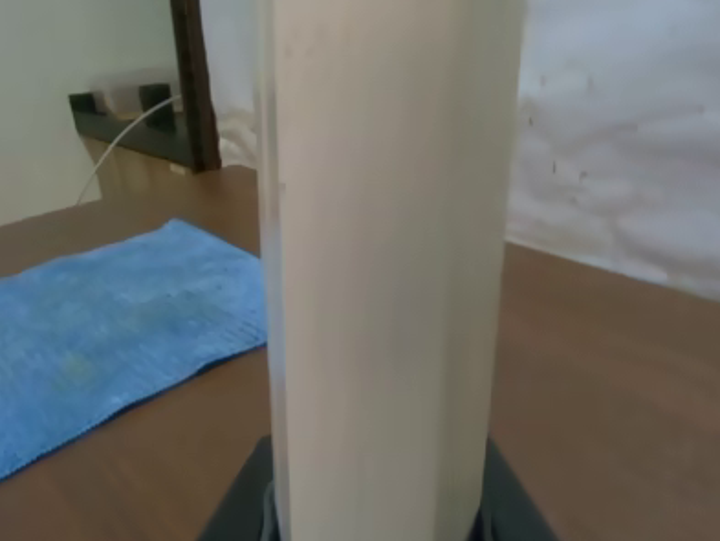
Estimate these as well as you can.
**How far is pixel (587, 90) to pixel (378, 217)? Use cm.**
48.6

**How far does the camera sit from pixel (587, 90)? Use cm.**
48.2

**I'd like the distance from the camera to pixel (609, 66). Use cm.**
46.2

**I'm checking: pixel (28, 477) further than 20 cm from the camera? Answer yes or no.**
Yes

